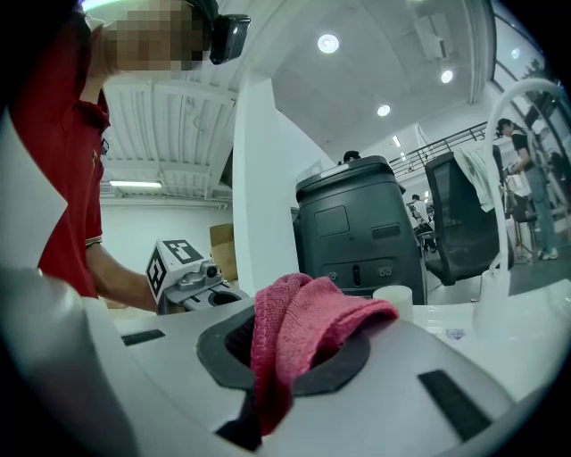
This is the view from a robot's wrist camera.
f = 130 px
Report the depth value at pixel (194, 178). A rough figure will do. 272 cm.
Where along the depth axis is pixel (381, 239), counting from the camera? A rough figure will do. 48 cm.
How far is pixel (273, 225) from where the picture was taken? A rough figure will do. 60 cm.
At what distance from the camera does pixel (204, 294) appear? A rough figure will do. 16 cm.
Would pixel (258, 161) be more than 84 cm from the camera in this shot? Nope.
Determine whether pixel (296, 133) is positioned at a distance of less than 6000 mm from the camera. Yep.
